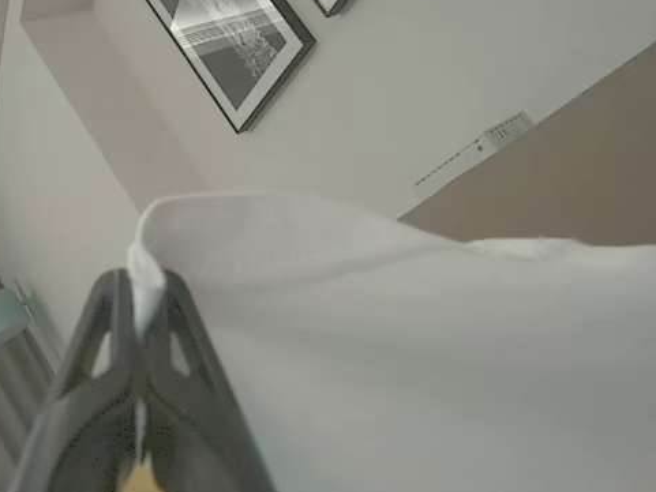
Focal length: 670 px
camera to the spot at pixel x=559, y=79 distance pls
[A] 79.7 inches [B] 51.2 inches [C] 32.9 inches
[B]
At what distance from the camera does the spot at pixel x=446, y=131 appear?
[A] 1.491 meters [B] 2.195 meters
[A]
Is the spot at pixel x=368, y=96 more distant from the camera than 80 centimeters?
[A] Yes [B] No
[A]
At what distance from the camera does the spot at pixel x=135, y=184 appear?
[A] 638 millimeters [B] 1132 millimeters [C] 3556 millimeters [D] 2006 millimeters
[D]
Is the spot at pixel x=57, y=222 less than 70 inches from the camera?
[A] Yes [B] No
[B]
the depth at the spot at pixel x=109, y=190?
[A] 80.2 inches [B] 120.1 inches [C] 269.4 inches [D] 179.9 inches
[A]
